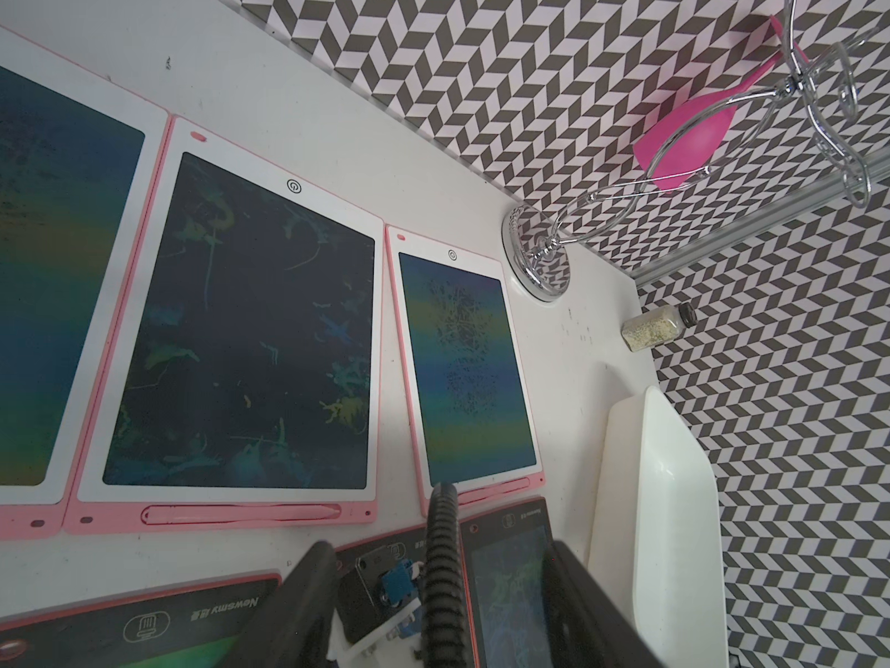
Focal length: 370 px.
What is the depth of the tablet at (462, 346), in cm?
41.1
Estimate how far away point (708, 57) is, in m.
0.473
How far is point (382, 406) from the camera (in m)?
0.350
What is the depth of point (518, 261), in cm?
54.6
